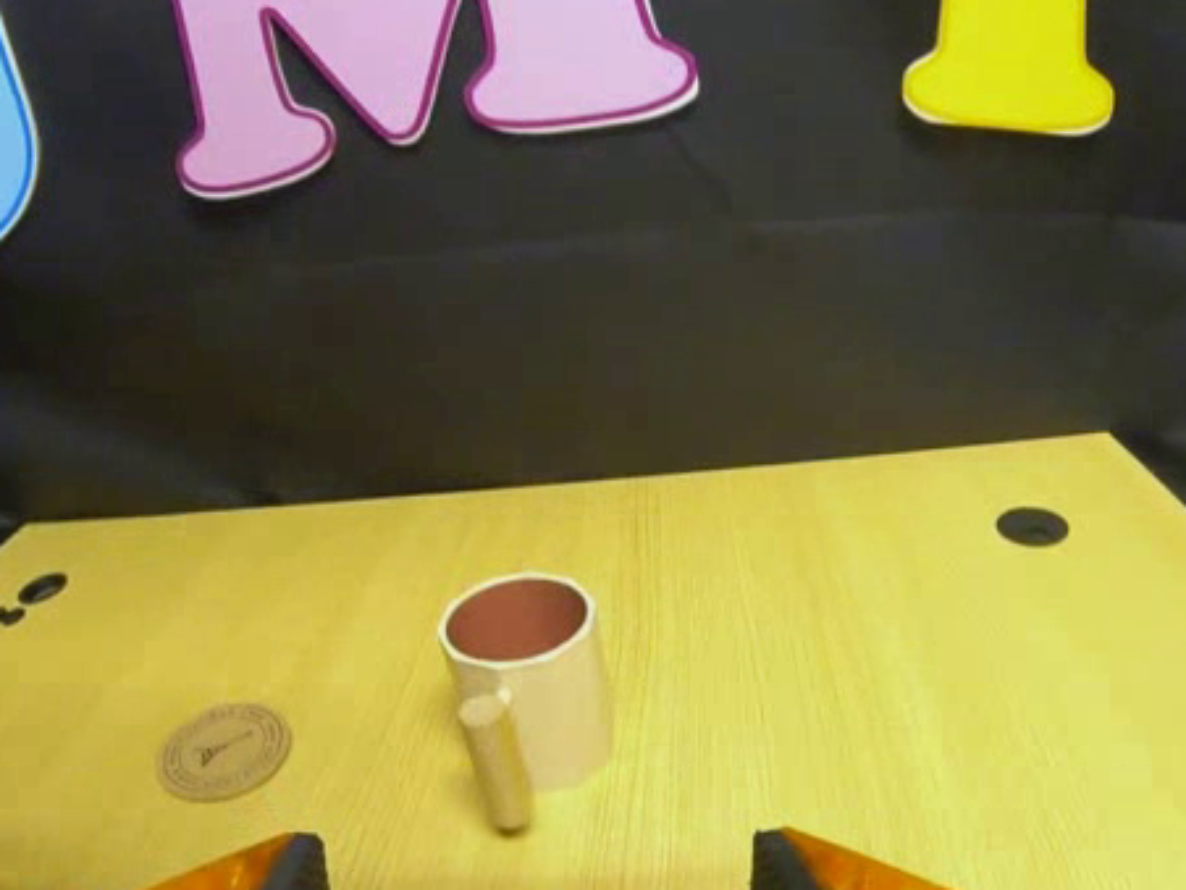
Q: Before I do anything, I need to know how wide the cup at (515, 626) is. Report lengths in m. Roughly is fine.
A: 0.07 m
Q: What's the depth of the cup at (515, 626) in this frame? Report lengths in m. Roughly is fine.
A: 0.43 m
